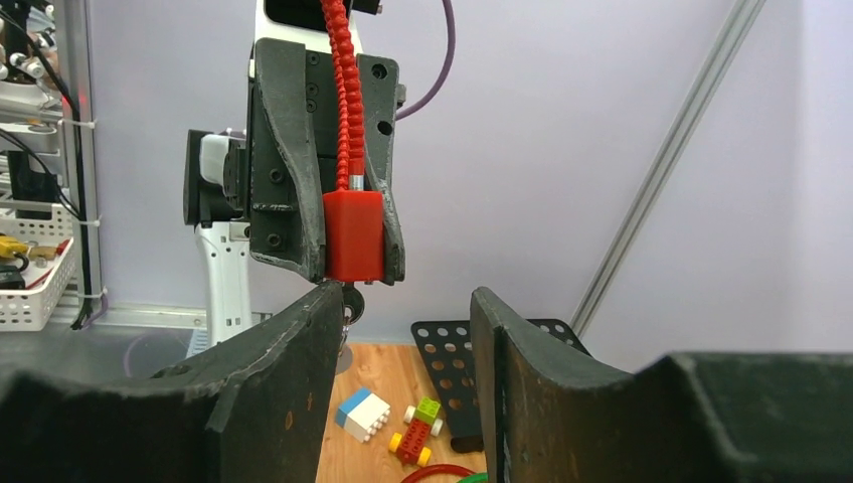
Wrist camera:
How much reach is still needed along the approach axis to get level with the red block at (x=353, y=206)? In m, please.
0.018m

